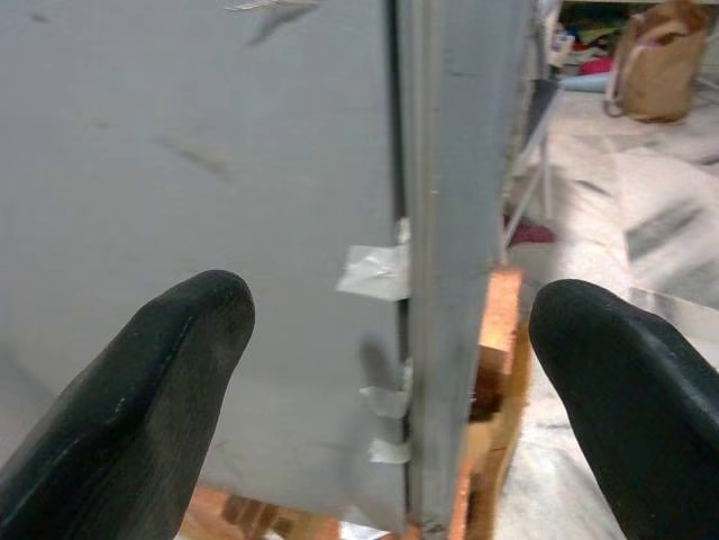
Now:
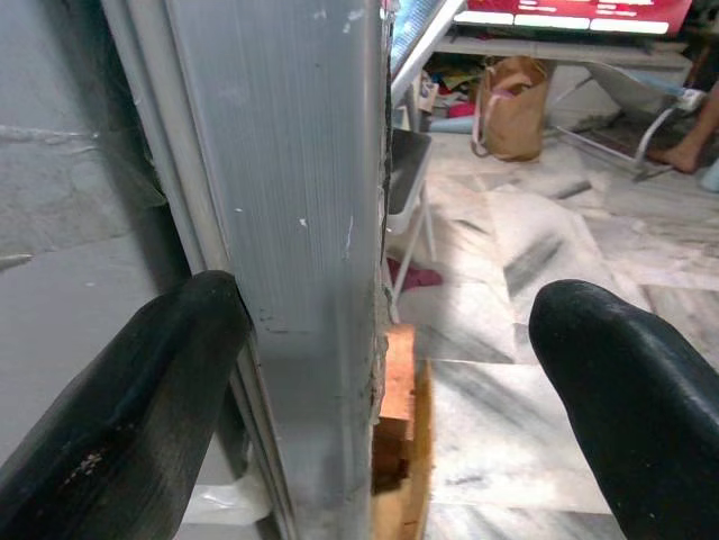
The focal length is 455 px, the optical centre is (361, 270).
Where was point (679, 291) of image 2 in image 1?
out of view
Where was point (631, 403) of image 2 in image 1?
on the gripper
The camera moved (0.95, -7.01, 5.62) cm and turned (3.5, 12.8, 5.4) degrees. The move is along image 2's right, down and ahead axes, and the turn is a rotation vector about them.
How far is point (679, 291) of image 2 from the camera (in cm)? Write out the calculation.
In image 1: out of view, so can't triangulate
Estimated depth ≈ 120.0 cm
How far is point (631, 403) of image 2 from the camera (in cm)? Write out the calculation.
In image 1: it moves with the camera, so can't triangulate
Estimated depth ≈ 6.9 cm
